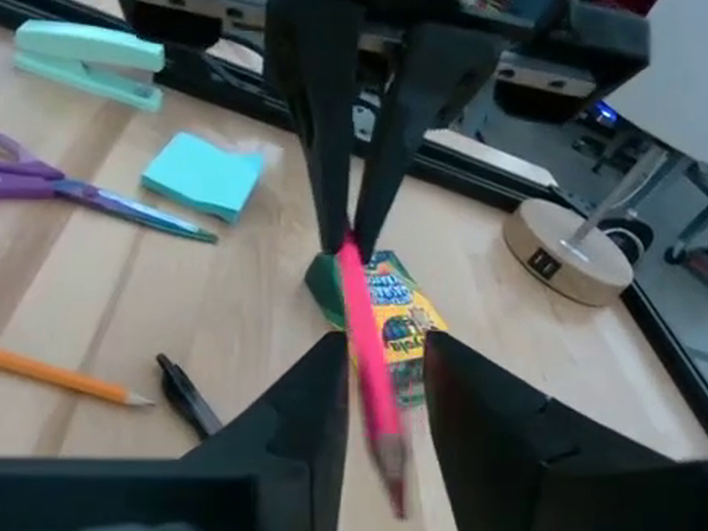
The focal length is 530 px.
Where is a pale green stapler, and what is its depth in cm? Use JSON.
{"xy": [65, 52], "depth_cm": 43.4}
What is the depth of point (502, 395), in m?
0.075
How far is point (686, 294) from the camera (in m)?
2.833
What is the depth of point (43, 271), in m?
0.298
